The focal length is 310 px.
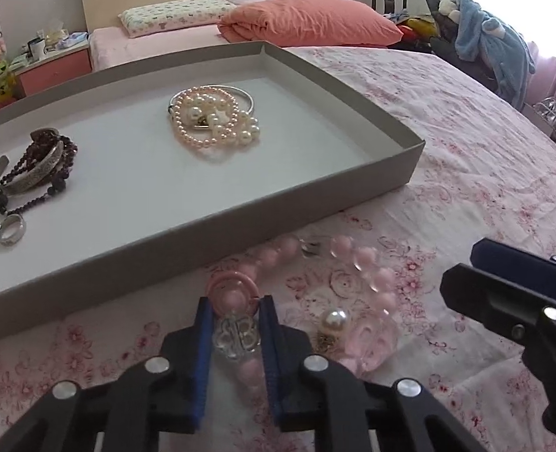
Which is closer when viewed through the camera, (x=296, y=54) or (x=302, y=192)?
(x=302, y=192)

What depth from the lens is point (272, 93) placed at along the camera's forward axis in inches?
10.24

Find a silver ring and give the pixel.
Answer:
(11, 229)

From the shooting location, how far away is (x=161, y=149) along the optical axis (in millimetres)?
193

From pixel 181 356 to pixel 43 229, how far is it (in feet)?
0.418

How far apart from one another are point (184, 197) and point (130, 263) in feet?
0.218

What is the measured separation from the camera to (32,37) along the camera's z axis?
3.845ft

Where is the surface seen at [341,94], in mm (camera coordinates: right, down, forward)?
(52, -103, 222)

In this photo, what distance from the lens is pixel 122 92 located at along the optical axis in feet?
0.758

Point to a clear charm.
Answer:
(236, 339)

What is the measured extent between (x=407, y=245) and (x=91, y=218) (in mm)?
179

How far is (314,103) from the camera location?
0.249 metres

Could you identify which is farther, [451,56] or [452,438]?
[451,56]

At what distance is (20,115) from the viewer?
188 mm

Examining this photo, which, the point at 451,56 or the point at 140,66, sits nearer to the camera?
the point at 140,66

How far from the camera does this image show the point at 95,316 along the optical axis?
11.5cm

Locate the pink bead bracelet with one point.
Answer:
(363, 275)

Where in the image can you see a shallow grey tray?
[157, 249]

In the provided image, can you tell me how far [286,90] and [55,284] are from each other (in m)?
0.247

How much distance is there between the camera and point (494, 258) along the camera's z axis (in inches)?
4.71

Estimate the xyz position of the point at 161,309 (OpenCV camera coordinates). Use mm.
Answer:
(-50, 37, 123)
